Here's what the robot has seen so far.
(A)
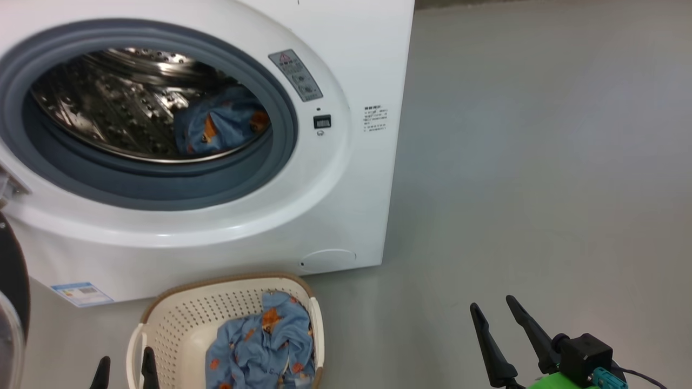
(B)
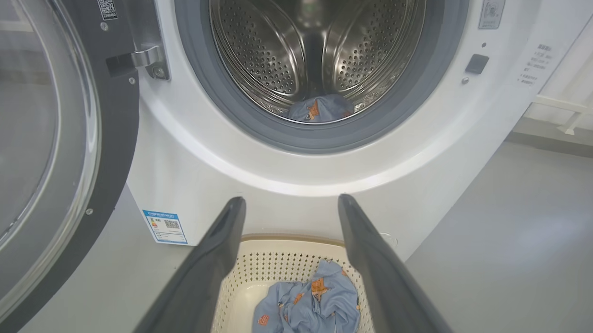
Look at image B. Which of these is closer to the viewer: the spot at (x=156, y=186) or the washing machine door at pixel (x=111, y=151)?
washing machine door at pixel (x=111, y=151)
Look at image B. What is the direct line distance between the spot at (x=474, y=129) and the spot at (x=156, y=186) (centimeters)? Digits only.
51.0
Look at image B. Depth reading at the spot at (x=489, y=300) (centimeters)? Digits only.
53.0
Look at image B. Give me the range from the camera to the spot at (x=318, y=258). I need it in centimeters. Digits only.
46.9
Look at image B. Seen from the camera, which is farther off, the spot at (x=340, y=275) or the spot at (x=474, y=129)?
spot at (x=340, y=275)
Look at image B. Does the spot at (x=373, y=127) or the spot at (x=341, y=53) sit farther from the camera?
spot at (x=341, y=53)
